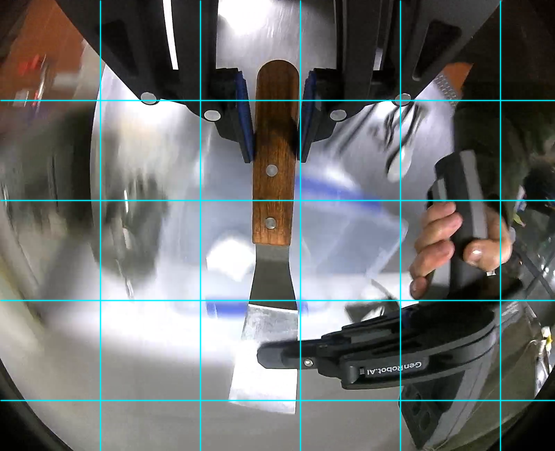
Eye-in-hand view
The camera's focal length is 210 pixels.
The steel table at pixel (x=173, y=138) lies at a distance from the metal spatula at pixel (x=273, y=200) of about 217 millimeters.
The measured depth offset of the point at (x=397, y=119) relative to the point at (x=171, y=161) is 55 millimeters.
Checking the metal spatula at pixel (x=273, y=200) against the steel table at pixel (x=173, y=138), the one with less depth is the metal spatula.
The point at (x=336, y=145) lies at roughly 328 millimeters from the camera.
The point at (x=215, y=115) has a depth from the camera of 75 millimeters.
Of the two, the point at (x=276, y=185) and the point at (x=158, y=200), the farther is the point at (x=158, y=200).
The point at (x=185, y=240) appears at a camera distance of 349 millimeters.
